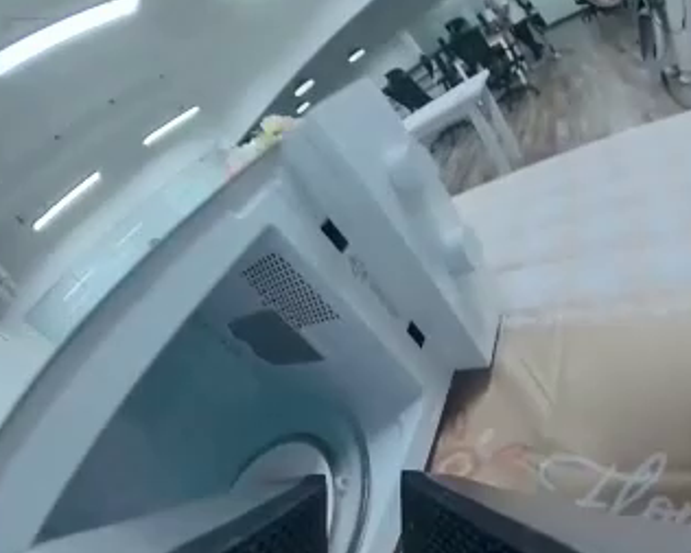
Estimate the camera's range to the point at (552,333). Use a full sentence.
The range from the camera to the point at (552,333) is 25.9 cm.
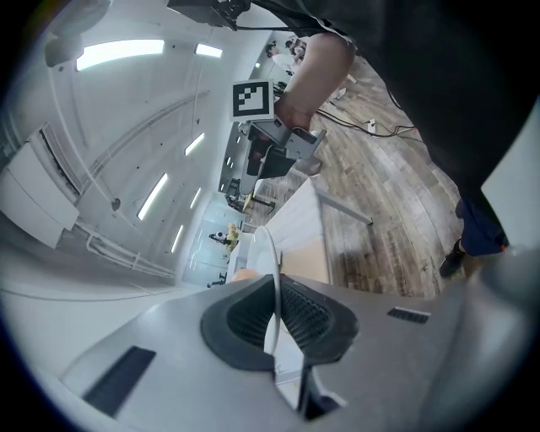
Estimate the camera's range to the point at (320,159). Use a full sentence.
The range from the camera to the point at (320,159) is 194.6 cm.
